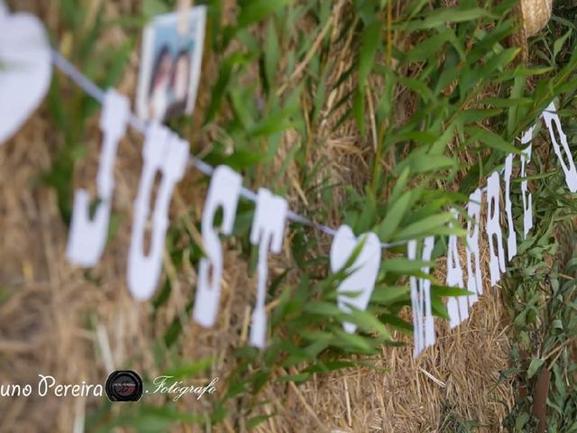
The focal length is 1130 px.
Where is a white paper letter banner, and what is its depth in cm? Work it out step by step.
Pixel: (171, 172)
Endpoints: (137, 299), (168, 129)
Apparent size = sqrt((168 - 137)**2 + (299 - 129)**2) = 173 px
Real size ~ 14.0 cm
Depth = focal length * real size / apparent size = 1130 * 14.0 / 173 = 91.4 cm
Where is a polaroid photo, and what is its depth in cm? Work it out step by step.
Pixel: (170, 66)
Endpoints: (156, 121), (191, 7)
Apparent size = sqrt((191 - 156)**2 + (121 - 7)**2) = 119 px
Real size ~ 9.7 cm
Depth = focal length * real size / apparent size = 1130 * 9.7 / 119 = 92.1 cm
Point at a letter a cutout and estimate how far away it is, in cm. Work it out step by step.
Pixel: (494, 229)
Endpoints: (493, 171), (496, 283)
Apparent size = sqrt((496 - 493)**2 + (283 - 171)**2) = 112 px
Real size ~ 15.8 cm
Depth = focal length * real size / apparent size = 1130 * 15.8 / 112 = 159.4 cm
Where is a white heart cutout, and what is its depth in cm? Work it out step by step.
Pixel: (361, 269)
Endpoints: (350, 227), (352, 333)
Apparent size = sqrt((352 - 350)**2 + (333 - 227)**2) = 106 px
Real size ~ 11.0 cm
Depth = focal length * real size / apparent size = 1130 * 11.0 / 106 = 117.3 cm
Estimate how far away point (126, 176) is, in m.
0.953
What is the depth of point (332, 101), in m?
1.259
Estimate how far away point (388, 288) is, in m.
1.215
